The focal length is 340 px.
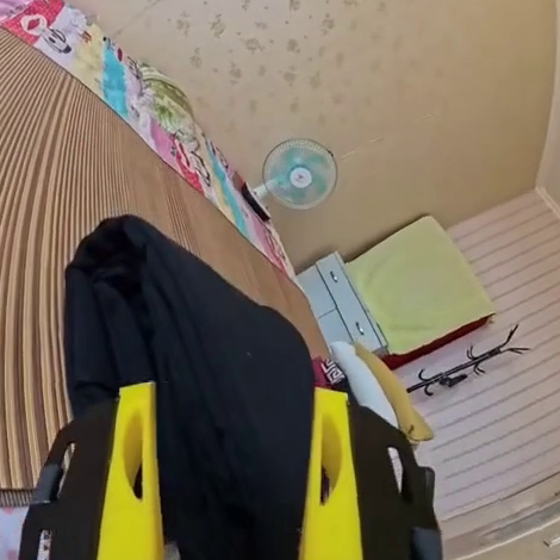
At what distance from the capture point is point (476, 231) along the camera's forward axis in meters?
2.840

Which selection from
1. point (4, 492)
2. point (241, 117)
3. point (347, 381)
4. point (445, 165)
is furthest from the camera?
point (445, 165)

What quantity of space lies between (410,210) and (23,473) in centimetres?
283.0

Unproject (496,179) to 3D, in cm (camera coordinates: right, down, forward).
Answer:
(178.9, -96.6, 258.1)

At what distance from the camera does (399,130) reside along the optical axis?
198.4cm

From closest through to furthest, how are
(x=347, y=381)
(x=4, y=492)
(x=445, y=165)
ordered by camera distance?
1. (x=4, y=492)
2. (x=347, y=381)
3. (x=445, y=165)

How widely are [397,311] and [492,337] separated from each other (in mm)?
800

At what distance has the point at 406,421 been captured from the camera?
0.777 meters

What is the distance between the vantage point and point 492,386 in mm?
2250

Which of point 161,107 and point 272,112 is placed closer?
point 161,107

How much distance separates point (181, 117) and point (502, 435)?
2.800 metres

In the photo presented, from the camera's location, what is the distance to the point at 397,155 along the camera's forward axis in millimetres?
2142

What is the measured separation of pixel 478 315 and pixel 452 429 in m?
0.877

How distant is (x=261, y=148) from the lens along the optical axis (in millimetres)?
1815

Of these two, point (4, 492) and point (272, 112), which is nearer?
point (4, 492)

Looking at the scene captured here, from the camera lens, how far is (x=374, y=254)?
273.2 cm

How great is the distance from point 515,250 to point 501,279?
0.334 meters

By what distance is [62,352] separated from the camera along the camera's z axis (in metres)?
0.237

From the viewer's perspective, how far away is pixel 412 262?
2574 millimetres

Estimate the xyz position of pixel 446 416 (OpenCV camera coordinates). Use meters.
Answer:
(1.305, 0.943, 2.277)

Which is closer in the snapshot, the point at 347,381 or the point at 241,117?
the point at 347,381

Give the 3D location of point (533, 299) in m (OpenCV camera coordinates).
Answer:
(2.102, -0.007, 2.436)

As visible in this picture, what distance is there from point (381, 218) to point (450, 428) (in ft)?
5.481
